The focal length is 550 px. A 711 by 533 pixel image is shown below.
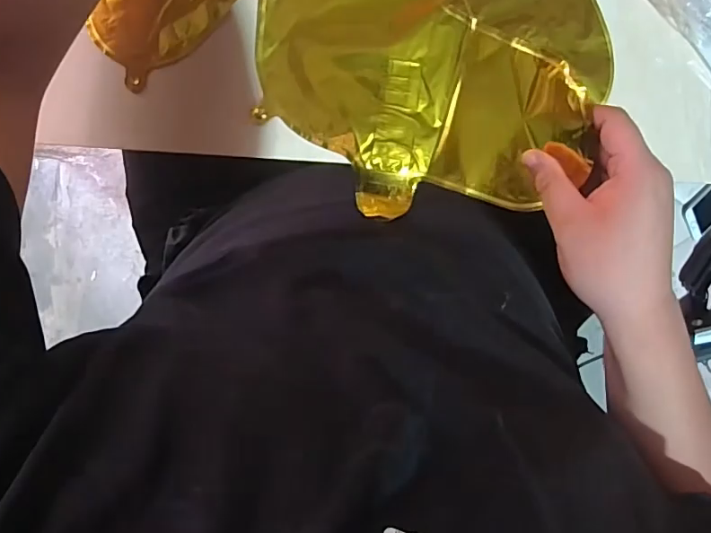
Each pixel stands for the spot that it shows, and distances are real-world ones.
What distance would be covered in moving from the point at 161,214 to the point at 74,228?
2.581ft

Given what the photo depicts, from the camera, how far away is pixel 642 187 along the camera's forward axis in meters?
0.299

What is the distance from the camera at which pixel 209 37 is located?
354 millimetres

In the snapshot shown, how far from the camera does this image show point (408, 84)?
36.7cm

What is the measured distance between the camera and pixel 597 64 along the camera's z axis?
0.374 metres

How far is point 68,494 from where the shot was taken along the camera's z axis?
0.169 meters

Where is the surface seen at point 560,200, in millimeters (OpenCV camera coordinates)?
(133, -37, 339)

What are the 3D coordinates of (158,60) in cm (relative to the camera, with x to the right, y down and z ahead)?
(-13.9, -14.5, 35.6)

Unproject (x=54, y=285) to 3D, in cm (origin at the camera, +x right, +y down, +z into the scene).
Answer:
(-75.1, 7.5, 125.2)

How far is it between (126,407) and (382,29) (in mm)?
289

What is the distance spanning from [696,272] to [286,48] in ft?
2.508

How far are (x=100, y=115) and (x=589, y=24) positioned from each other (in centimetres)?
37.5

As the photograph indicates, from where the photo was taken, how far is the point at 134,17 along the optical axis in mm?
344

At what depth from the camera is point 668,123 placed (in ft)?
1.272

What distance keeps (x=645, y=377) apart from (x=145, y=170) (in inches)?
20.49

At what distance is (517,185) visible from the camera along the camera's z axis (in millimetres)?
378

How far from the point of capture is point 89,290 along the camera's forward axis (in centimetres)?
124.6
